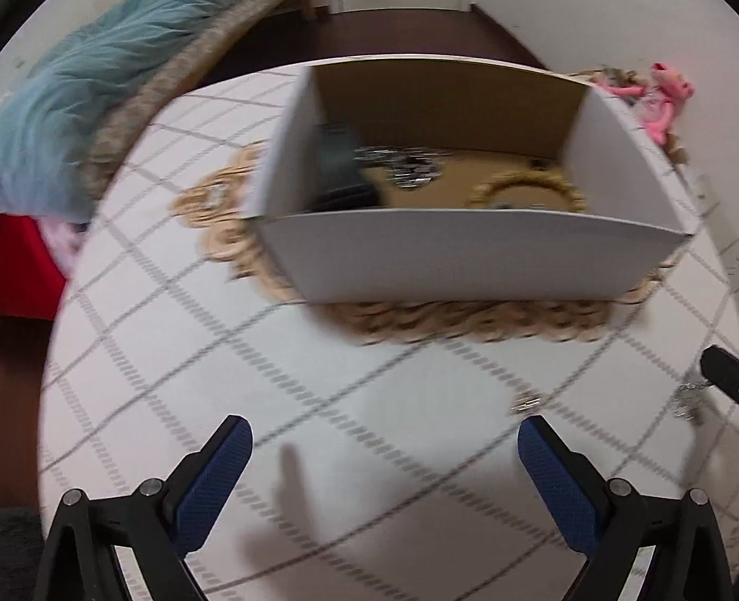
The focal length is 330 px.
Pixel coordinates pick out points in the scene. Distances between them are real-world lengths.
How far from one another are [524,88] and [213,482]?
0.24 metres

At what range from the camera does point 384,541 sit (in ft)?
0.37

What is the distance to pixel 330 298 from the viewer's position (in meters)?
0.15

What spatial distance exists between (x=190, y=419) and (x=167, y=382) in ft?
0.09

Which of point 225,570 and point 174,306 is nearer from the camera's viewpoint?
point 225,570

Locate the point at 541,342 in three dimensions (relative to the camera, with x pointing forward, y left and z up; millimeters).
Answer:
(145, -85, -20)

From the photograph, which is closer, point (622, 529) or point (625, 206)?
point (622, 529)

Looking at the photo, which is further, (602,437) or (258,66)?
(258,66)

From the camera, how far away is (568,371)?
137mm

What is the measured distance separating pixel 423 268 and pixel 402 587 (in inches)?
5.55

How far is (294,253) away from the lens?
11.6 cm

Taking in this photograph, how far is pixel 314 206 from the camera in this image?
0.13 metres

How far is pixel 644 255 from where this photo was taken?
105 millimetres

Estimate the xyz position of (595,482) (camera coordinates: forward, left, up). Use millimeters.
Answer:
(61, -60, -47)

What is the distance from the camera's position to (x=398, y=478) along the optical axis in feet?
0.41

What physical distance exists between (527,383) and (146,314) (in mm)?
219

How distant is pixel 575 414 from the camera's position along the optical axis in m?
0.13

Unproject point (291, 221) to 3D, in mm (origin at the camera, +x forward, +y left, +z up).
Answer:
(99, 24, 25)

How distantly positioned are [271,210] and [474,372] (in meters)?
0.11

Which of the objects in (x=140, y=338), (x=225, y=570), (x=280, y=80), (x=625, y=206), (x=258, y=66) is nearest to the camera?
(x=225, y=570)

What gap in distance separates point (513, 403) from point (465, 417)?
24 millimetres

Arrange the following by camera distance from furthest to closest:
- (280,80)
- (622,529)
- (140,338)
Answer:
(280,80) > (140,338) > (622,529)

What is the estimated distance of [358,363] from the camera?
148 mm
